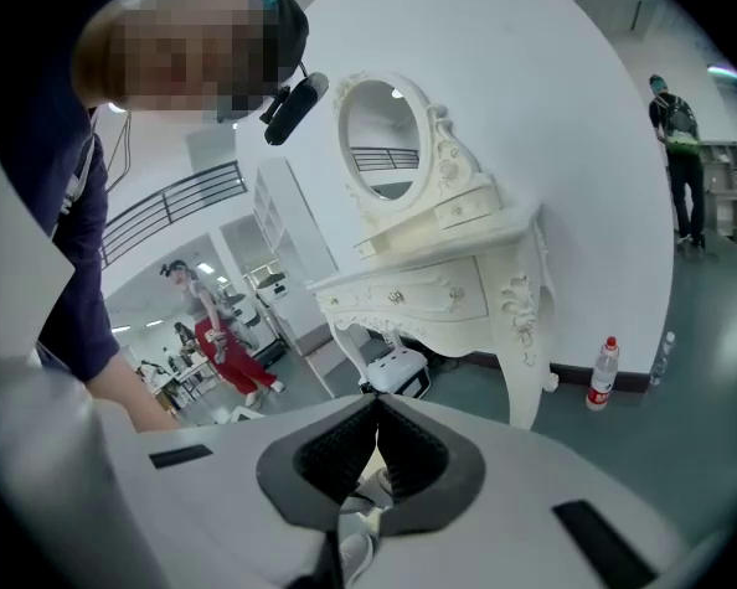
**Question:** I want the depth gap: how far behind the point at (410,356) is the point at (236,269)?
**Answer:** Approximately 75.9 inches

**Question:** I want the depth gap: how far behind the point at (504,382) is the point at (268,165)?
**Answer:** Approximately 23.6 inches

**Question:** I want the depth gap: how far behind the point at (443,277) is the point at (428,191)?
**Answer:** Approximately 12.5 inches

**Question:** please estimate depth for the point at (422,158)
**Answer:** Approximately 22.3 inches

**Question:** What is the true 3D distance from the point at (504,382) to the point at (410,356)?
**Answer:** Approximately 18.6 inches

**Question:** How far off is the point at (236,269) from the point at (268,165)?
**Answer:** Approximately 85.8 inches

